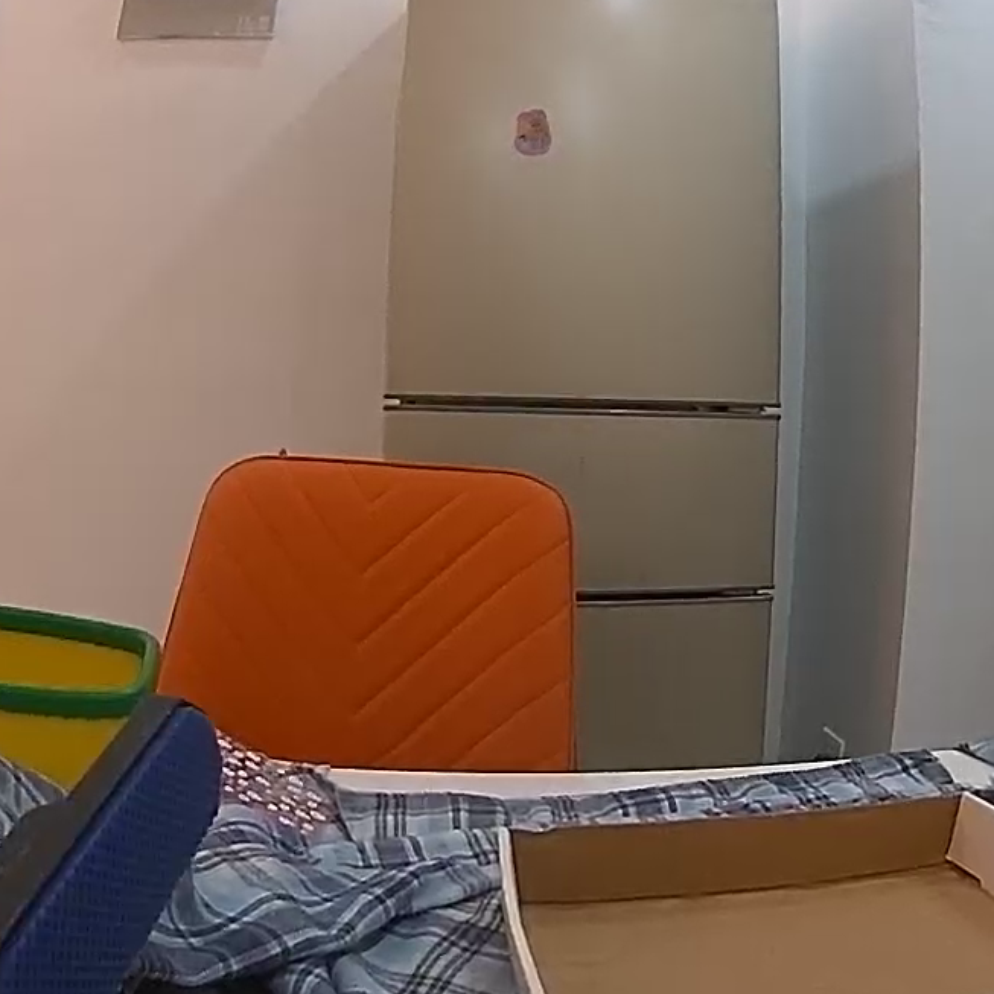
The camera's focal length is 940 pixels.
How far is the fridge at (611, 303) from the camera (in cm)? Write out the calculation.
Physical size ≈ 51.3 cm
Edge pixels: (388, 303), (778, 303)
Apparent size = 778 - 388 = 390 px
Depth = focal length · physical size / apparent size = 940 · 51.3 / 390 = 123.6 cm
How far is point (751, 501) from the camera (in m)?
1.241
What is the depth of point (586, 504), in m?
1.201
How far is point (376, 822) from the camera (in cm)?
45.6
